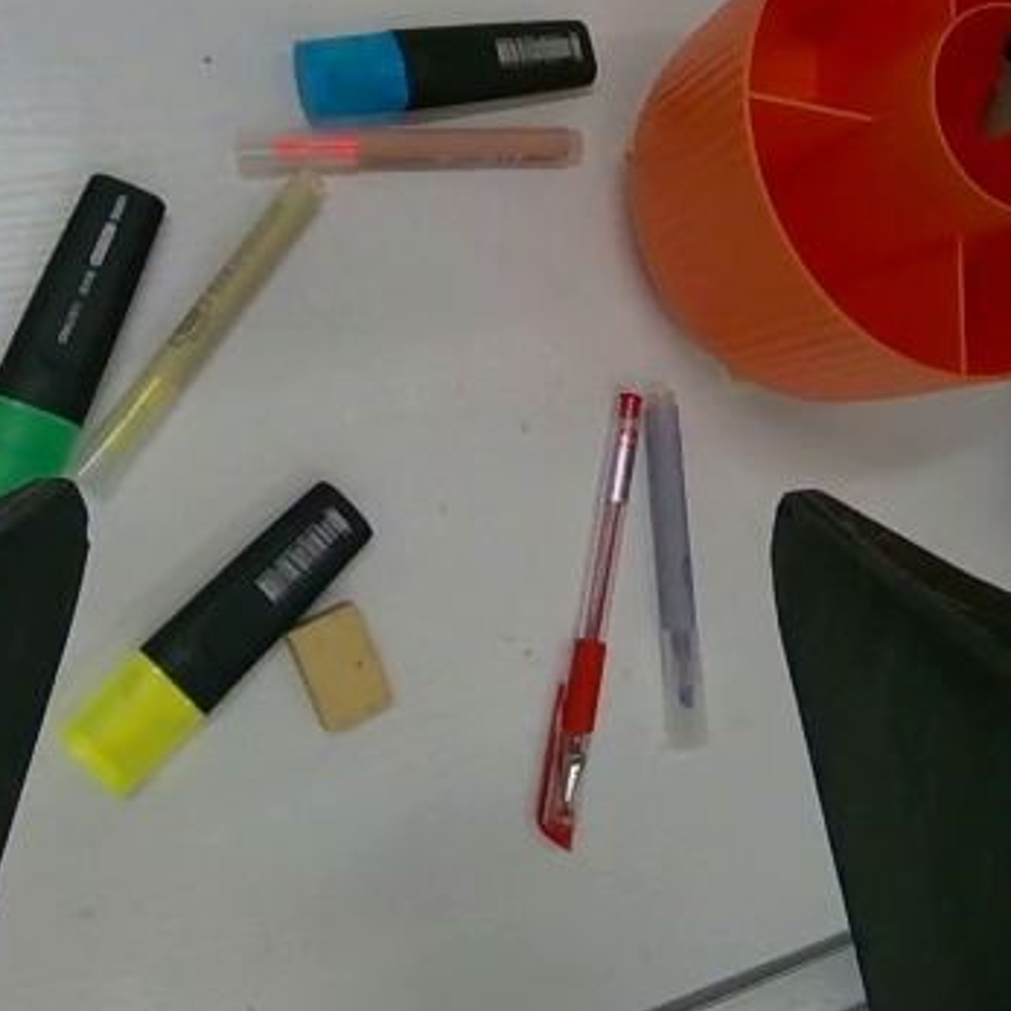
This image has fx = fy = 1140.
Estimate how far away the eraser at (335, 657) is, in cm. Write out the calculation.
Actual span ≈ 3.4 cm
Edge pixels: (319, 616), (362, 721)
Span in pixels = √((362 − 319)² + (721 − 616)²) = 113 px
Distance from the camera = focal length × actual span ÷ span in pixels = 1140 × 3.4 ÷ 113 = 34.3 cm
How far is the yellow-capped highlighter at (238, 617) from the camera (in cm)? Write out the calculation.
Actual span ≈ 10.3 cm
Edge pixels: (87, 769), (351, 505)
Span in pixels = √((351 − 87)² + (769 − 505)²) = 373 px
Distance from the camera = focal length × actual span ÷ span in pixels = 1140 × 10.3 ÷ 373 = 31.5 cm
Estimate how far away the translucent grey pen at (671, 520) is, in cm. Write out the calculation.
Actual span ≈ 12.0 cm
Edge pixels: (663, 391), (687, 745)
Span in pixels = √((687 − 663)² + (745 − 391)²) = 355 px
Distance from the camera = focal length × actual span ÷ span in pixels = 1140 × 12.0 ÷ 355 = 38.5 cm
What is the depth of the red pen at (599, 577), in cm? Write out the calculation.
Actual span ≈ 14.7 cm
Edge pixels: (551, 840), (633, 393)
Span in pixels = √((633 − 551)² + (840 − 393)²) = 454 px
Distance from the camera = focal length × actual span ÷ span in pixels = 1140 × 14.7 ÷ 454 = 36.9 cm
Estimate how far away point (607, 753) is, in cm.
37.2
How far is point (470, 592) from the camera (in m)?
0.36
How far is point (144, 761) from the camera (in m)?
0.31
